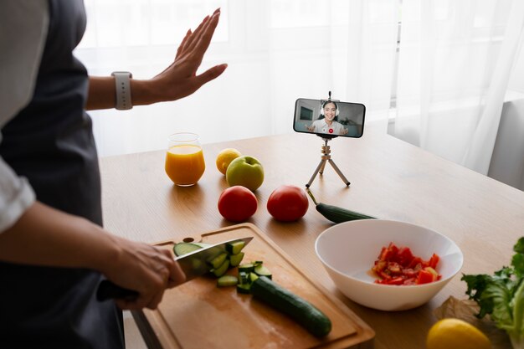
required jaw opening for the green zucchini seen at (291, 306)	3cm.
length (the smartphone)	14cm.
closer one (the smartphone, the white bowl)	The white bowl.
